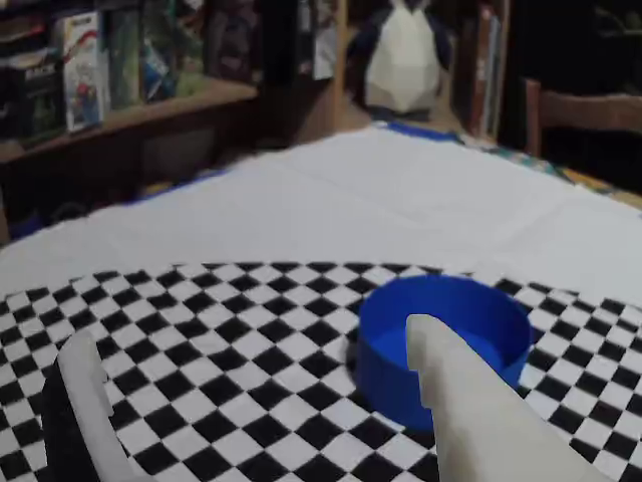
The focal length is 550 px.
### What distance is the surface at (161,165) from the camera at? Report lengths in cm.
Roughly 124.9 cm from the viewpoint.

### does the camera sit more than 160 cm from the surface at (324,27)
Nope.

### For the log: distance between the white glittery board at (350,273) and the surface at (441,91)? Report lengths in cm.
I don't see any white glittery board in this image.

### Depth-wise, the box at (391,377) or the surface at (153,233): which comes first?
the box at (391,377)

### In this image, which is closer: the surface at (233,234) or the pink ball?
I don't see any pink ball in this image.

